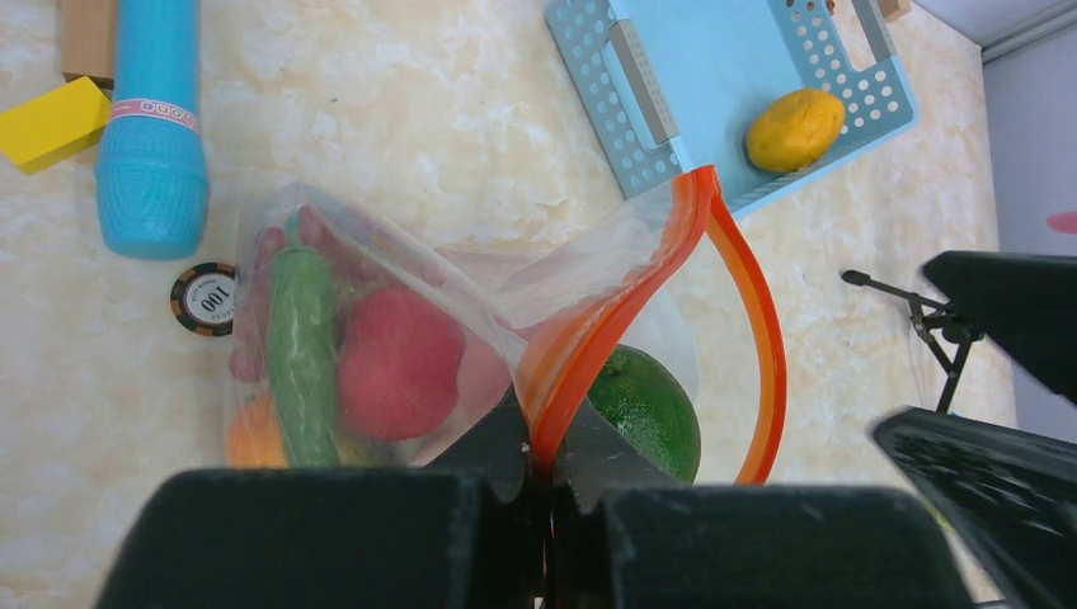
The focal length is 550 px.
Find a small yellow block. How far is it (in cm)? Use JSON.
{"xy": [51, 121], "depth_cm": 25.9}
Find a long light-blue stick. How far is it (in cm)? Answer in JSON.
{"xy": [153, 127], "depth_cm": 25.4}
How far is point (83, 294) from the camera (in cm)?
26.5
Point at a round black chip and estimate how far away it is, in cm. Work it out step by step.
Position in the image: (210, 298)
Opposite edges: (199, 335), (205, 263)
Span in the image = √((205 - 199)² + (335 - 263)²) = 72 px
True span ≈ 3.8 cm
Depth = focal length · true span / span in the image = 550 · 3.8 / 72 = 29.0 cm
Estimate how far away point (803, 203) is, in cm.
52.8
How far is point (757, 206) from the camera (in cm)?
37.2
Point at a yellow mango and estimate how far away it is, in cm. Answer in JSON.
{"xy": [793, 127], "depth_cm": 44.9}
